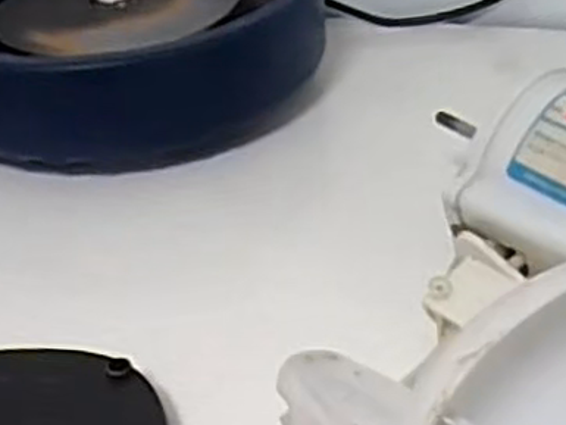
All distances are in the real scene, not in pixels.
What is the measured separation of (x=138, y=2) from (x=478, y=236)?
1.120 feet

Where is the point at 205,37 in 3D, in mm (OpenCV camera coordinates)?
(-52, -115, 642)

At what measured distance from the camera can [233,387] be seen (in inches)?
19.13

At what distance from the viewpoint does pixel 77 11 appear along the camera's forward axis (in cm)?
69.9

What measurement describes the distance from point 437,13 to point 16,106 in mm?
373

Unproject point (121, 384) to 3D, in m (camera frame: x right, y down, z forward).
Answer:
(-0.076, 0.081, 0.454)

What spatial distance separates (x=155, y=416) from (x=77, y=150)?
0.261 m

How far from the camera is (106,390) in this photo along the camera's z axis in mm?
450

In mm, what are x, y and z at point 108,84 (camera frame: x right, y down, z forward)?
(-115, -83, 635)

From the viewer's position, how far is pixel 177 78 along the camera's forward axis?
641mm

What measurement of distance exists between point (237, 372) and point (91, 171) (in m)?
0.213

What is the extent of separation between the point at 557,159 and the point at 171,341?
219 mm

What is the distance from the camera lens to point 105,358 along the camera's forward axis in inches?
18.04

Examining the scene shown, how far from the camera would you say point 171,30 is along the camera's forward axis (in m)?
0.650

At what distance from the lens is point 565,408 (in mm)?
269

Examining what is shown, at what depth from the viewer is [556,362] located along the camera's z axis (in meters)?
0.265

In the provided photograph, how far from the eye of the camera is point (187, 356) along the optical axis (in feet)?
1.667
